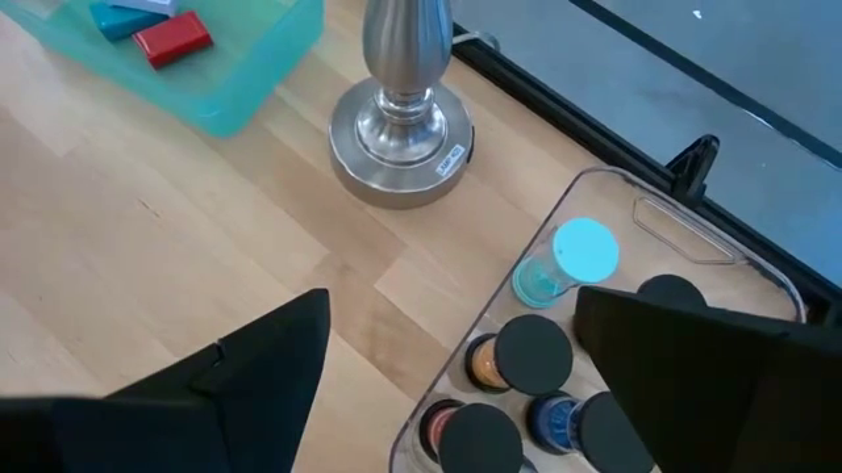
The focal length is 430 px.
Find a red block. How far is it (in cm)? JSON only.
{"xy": [176, 37], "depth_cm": 40.9}
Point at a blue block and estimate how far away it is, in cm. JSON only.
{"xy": [119, 20], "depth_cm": 40.9}
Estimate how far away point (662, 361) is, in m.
0.08
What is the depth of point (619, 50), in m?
1.60
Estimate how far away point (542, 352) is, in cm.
25.1
